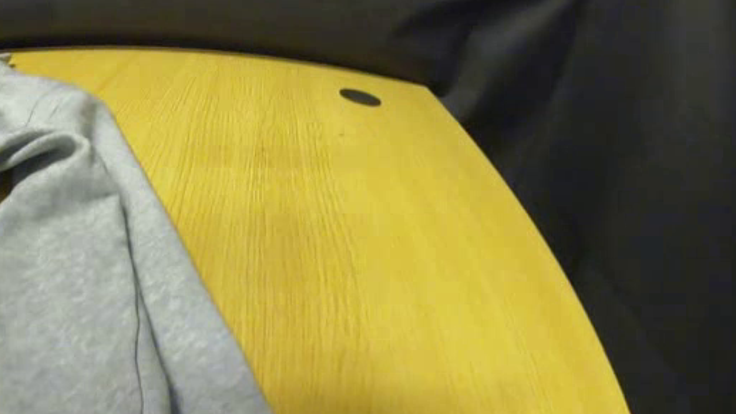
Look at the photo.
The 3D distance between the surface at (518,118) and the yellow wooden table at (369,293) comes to 61.9 centimeters.
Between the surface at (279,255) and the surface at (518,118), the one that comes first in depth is the surface at (279,255).
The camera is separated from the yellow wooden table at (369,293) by 28.6 centimeters.
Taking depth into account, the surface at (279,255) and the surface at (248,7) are 49.9 centimeters apart.
